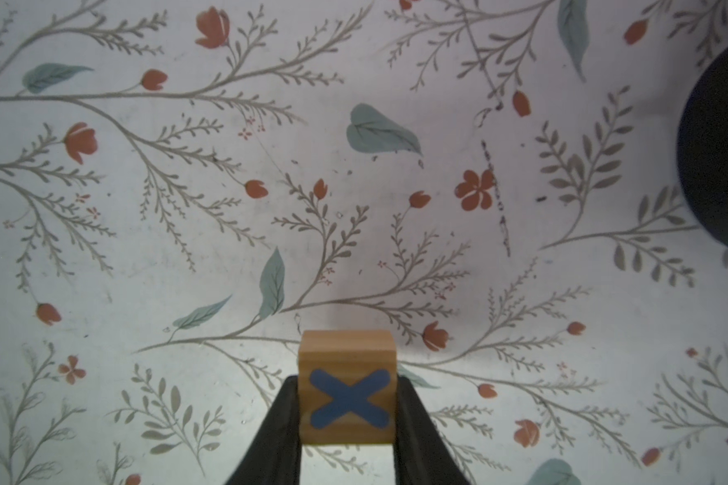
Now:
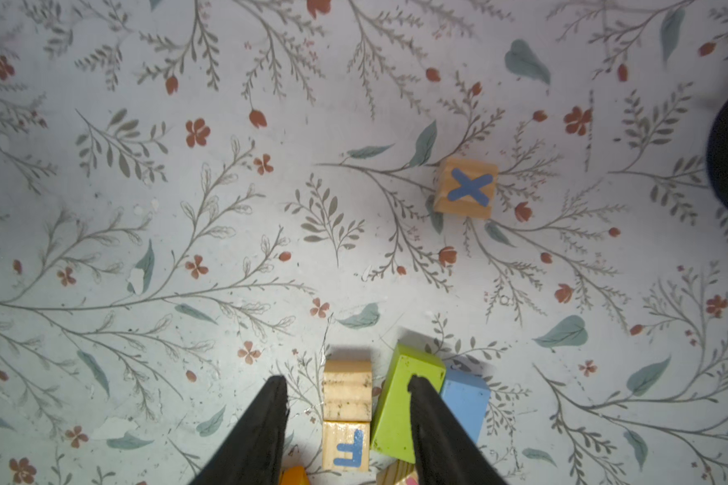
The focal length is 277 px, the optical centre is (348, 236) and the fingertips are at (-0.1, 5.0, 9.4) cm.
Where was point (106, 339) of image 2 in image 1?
out of view
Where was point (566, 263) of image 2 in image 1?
[518, 390]
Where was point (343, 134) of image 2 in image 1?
[160, 302]
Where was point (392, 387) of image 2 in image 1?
out of view
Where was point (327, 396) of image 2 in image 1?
out of view
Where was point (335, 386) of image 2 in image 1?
out of view
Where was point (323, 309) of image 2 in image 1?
out of view
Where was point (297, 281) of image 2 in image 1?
out of view
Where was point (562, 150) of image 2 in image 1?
[465, 236]
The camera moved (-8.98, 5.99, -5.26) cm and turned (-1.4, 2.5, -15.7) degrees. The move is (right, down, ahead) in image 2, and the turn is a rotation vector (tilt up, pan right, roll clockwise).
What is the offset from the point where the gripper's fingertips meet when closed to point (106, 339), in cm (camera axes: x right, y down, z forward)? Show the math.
In image 1: out of view, so can't triangulate
Estimated depth ≈ 18.4 cm
Right of the camera ≈ -16.2 cm
Down from the camera ≈ 6.5 cm
Offset = (right, down, depth) − fingertips = (-16.2, 6.5, 18.4) − (-0.1, 5.0, 9.4) = (-16.1, 1.5, 9.0) cm
Between the fingers? no
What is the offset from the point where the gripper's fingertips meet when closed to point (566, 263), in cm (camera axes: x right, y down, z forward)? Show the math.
In image 1: (518, 390)
Lens distortion: small
With the camera's turn undone = (518, 390) rotated by (1.4, -2.5, 15.7) degrees = (455, 415)
Parallax in y = 415 − 263 = 152 px
Pixels from centre = 415 − 236 = 179 px
Depth = (focal length × move down − pixels from centre × move ahead) ÷ parallax = (277 × 5.99 − 179 × (-5.26)) ÷ 152 = (1659.23 − (-941.54)) ÷ 152 = 2600.77 ÷ 152 = 17.1 cm
Right of the camera = (x − centre x) × depth ÷ focal length = (566 − 348) × 17.1 ÷ 277 = 13.5 cm
Down from the camera = (y − centre y) × depth ÷ focal length = (263 − 236) × 17.1 ÷ 277 = 1.7 cm
Offset = (right, down, depth) − fingertips = (13.5, 1.7, 17.1) − (-0.1, 5.0, 9.4) = (13.6, -3.3, 7.7) cm
Between the fingers? no
